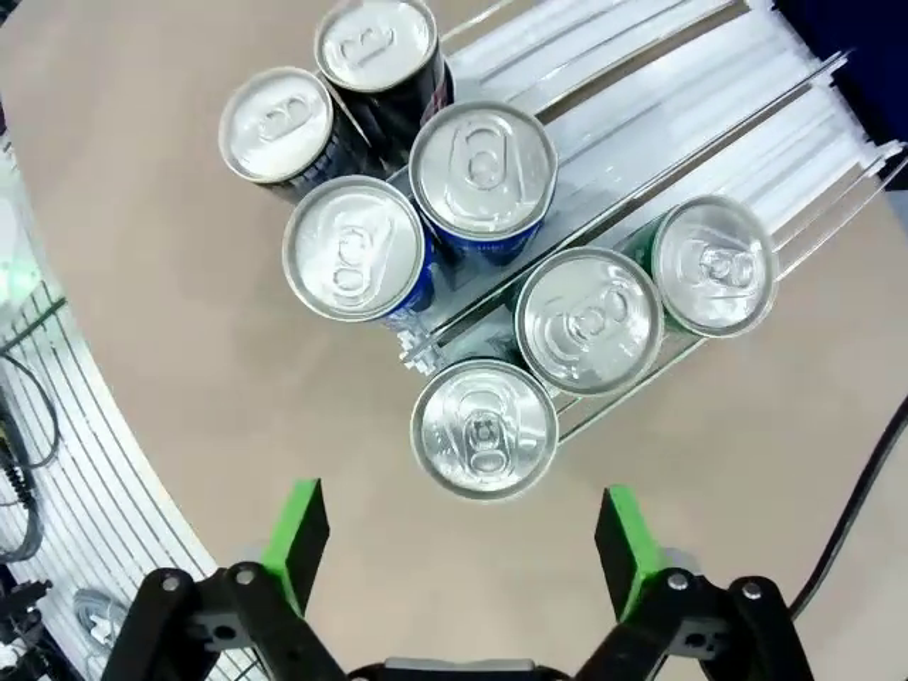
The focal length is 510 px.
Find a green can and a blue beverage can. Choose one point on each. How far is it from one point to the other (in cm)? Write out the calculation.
Green can: pixel (707, 254), depth ≈ 16.5 cm
Blue beverage can: pixel (484, 159), depth ≈ 16.8 cm
Gap across the image ≈ 8.6 cm
Depth gap = 16.8 - 16.5 = 0.3 cm
Straight-line distance = √(gap across the image² + depth gap²) = √(8.6² + 0.3²) = 8.6 cm
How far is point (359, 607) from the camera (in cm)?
33.8
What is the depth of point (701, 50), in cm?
28.1
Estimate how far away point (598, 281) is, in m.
0.169
